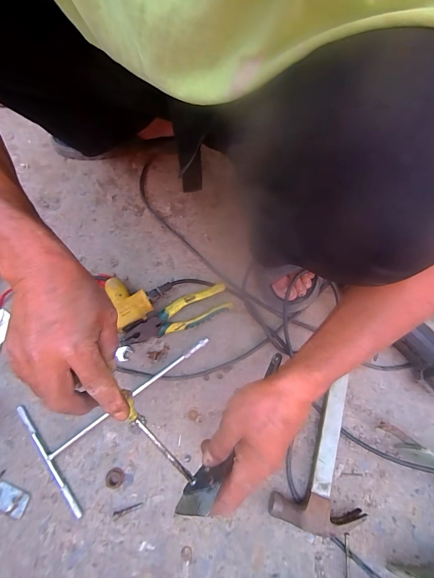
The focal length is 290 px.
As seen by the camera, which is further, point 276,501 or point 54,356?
point 276,501

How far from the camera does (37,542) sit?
0.398 metres

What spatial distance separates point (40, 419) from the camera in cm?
44.5

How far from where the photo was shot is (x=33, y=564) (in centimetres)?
39.0

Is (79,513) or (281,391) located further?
(79,513)

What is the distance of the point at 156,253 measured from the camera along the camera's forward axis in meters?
0.538

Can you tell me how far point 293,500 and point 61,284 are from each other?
434mm

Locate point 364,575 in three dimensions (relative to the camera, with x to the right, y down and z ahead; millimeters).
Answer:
(203, 395, 400)

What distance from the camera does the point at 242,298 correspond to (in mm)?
519

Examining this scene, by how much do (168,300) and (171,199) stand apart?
213mm

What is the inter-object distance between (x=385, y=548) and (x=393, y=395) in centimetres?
21.1

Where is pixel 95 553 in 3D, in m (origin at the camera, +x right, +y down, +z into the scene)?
(-0.165, 0.361, 0.397)

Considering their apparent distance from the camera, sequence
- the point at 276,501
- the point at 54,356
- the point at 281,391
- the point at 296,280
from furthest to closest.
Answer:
the point at 296,280 → the point at 276,501 → the point at 281,391 → the point at 54,356

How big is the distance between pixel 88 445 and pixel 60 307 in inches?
11.81

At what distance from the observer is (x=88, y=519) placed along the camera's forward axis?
40.9 centimetres

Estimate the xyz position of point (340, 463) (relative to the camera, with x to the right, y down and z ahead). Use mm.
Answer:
(189, 267, 445)

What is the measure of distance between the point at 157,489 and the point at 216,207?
0.487 metres

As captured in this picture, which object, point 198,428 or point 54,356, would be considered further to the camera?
point 198,428

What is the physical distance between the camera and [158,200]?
576 mm

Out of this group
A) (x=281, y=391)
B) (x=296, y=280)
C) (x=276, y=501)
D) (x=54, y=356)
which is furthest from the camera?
(x=296, y=280)

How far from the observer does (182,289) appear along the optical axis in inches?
20.32

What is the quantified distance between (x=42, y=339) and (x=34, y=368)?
2.9cm

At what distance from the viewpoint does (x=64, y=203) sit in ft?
1.887
